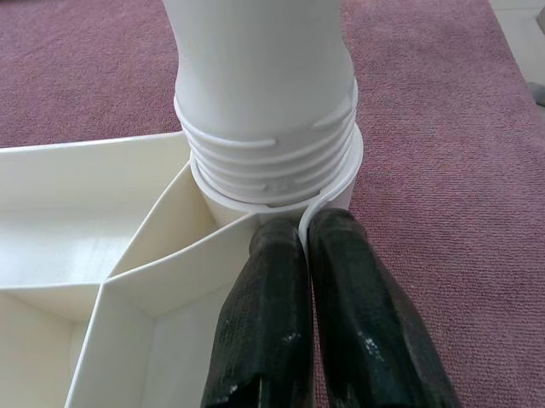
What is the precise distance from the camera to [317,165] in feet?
0.29

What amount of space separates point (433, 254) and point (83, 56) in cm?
31.8

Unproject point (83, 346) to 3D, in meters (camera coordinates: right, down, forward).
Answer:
(-0.062, 0.046, 0.110)

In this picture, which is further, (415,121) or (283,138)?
(415,121)

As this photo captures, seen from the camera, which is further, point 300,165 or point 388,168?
point 388,168

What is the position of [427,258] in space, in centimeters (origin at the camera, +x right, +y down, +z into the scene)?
(6.8, 2.4, 15.5)

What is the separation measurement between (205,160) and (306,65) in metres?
0.04

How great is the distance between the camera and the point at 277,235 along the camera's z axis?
81 mm

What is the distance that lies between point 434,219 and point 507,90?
0.11 metres

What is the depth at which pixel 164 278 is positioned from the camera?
12.1 centimetres

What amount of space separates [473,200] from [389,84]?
9.6cm

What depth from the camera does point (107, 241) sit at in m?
0.18

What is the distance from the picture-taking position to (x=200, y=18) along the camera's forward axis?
0.07 m

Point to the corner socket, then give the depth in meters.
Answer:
(341,184), 0.096 meters

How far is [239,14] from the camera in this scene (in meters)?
0.07

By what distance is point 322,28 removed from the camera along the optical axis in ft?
0.24

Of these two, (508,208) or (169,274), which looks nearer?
(169,274)

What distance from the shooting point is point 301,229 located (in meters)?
0.09
